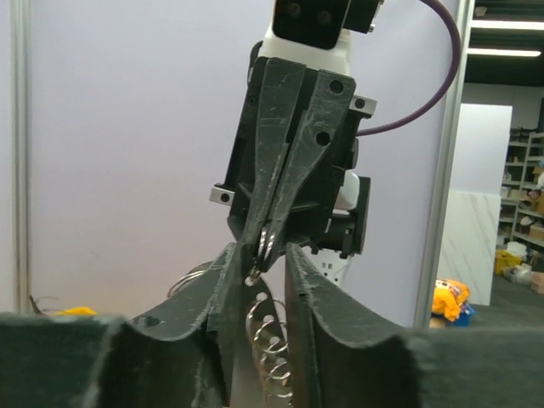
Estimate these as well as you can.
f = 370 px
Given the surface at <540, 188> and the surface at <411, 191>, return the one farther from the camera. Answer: surface at <540, 188>
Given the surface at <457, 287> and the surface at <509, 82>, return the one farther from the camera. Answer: surface at <509, 82>
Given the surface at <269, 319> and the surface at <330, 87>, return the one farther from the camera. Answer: surface at <330, 87>
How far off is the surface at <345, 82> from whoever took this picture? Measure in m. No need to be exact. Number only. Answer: 0.21
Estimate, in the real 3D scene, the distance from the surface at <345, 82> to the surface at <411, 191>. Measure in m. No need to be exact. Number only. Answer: 0.69
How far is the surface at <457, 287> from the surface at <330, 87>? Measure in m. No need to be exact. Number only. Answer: 3.59
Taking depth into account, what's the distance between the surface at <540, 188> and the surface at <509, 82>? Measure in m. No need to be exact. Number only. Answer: 1.69
